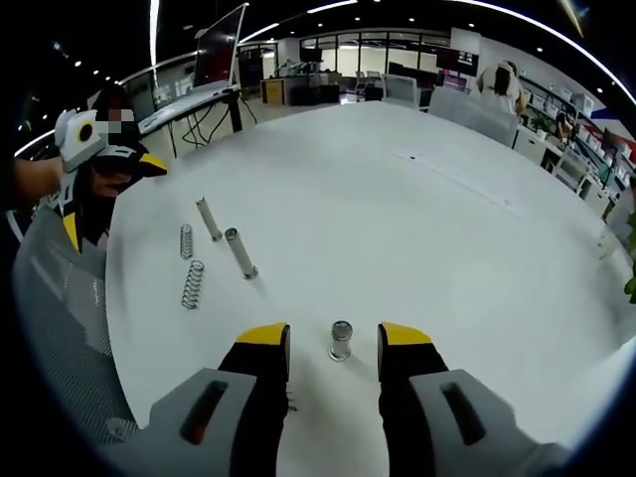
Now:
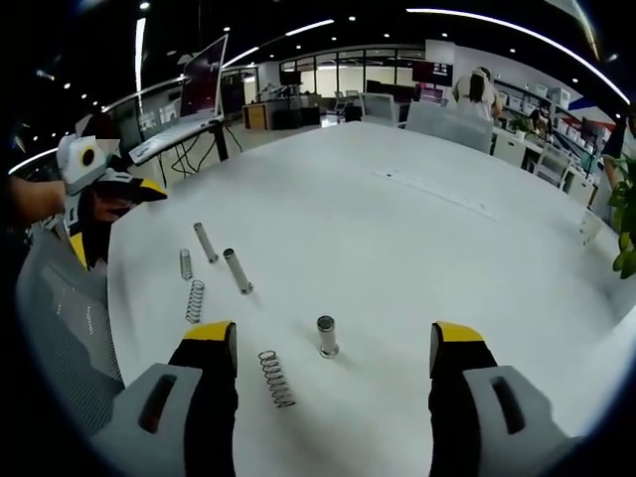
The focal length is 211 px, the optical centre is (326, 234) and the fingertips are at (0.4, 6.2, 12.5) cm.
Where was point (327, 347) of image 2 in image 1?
[338, 350]
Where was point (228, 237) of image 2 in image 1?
[234, 213]
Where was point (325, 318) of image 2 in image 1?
[341, 324]
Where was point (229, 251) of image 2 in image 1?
[231, 232]
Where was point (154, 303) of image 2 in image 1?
[151, 283]
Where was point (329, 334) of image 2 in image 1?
[345, 342]
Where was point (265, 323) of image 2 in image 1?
[269, 313]
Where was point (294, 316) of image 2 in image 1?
[302, 308]
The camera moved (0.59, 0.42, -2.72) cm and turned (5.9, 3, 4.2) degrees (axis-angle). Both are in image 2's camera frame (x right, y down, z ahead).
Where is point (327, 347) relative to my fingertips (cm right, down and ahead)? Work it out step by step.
In image 1: (338, 350)
Lens distortion: large, but it has little effect on this depth
With the camera's turn undone = (338, 350) rotated by (-5.9, -3, -4.2) degrees = (337, 379)
Disparity in y = 379 - 347 = 32 px
Pixels from centre = 379 - 234 = 145 px
Depth = (focal length * move down - pixels from centre * move ahead) / disparity = (211 * 0.42 - 145 * (-2.72)) / 32 = (88.62 - (-394.4)) / 32 = 483.02 / 32 = 15.1 cm
Right of the camera: about 0.0 cm
Down from the camera: about 9.0 cm
From the fingertips = (right, down, depth) - fingertips = (0.0, 9.0, 15.1) - (0.4, 6.2, 12.5) = (-0.4, 2.8, 2.6) cm
Is that point where the fingertips would close? no
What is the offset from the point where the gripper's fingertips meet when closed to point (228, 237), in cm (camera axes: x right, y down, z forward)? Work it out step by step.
In image 1: (234, 213)
Lens distortion: small
With the camera's turn undone = (234, 213) rotated by (-5.9, -3, -4.2) degrees = (220, 242)
Disparity in x = 220 - 228 = -8 px, too small to triangulate
Depth by eye: about 29.5 cm
Right of the camera: about -15.0 cm
Down from the camera: about 0.3 cm
From the fingertips = (right, down, depth) - fingertips = (-15.0, 0.3, 29.5) - (0.4, 6.2, 12.5) = (-15.4, -5.9, 17.0) cm
Is that point where the fingertips would close? no
